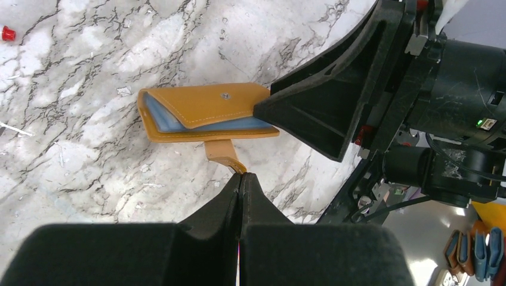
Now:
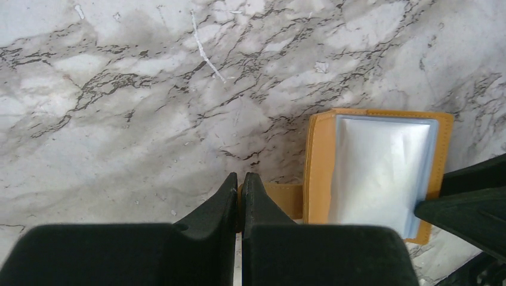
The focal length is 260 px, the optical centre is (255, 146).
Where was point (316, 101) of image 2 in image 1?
[134, 119]
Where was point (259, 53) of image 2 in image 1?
[56, 102]
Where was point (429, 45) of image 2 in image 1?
[222, 38]
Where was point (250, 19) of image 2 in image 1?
[32, 77]
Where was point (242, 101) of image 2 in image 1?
[60, 145]
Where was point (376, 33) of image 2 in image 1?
[165, 47]
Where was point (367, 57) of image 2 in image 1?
[166, 68]
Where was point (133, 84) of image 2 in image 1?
out of view
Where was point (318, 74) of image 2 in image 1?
[125, 97]
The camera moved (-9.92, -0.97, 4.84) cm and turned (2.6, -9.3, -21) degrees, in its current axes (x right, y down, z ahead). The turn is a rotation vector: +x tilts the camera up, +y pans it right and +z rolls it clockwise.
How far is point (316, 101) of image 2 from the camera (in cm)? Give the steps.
Same point in image 1: (134, 119)
Lens distortion: small
With the camera's turn undone = (134, 119) rotated by (-2.6, 9.3, 21) degrees = (196, 100)
Disparity in x = 196 − 316 = -120 px
Pixels from centre = 196 − 255 = -59 px
Depth = (focal length × move right − pixels from centre × move ahead) ÷ disparity = (260 × (-9.92) − (-59) × 4.84) ÷ (-120) = (-2579.2 − (-285.56)) ÷ (-120) = -2293.64 ÷ (-120) = 19.1 cm
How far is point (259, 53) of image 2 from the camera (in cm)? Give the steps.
Same point in image 1: (56, 102)
Lens distortion: small
With the camera's turn undone = (56, 102) rotated by (-2.6, 9.3, 21) degrees = (140, 63)
Disparity in x = 140 − 259 = -119 px
Pixels from centre = 140 − 255 = -115 px
Depth = (focal length × move right − pixels from centre × move ahead) ÷ disparity = (260 × (-9.92) − (-115) × 4.84) ÷ (-119) = (-2579.2 − (-556.6)) ÷ (-119) = -2022.6 ÷ (-119) = 17.0 cm
